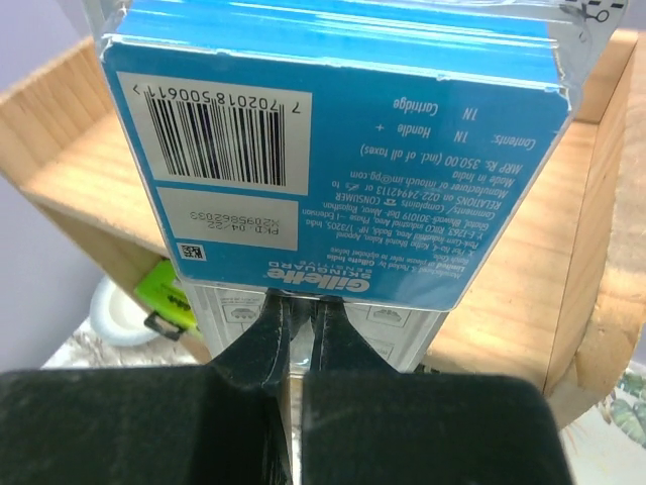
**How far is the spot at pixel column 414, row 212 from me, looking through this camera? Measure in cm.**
8.9 centimetres.

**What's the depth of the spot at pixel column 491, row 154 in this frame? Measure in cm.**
7.5 centimetres.

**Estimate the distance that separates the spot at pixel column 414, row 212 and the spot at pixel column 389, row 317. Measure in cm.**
4.9 centimetres.

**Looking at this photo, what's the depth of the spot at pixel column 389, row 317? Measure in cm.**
12.7 centimetres.

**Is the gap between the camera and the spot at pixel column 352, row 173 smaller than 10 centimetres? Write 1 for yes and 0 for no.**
1

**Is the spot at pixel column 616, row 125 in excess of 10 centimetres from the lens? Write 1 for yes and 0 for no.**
1

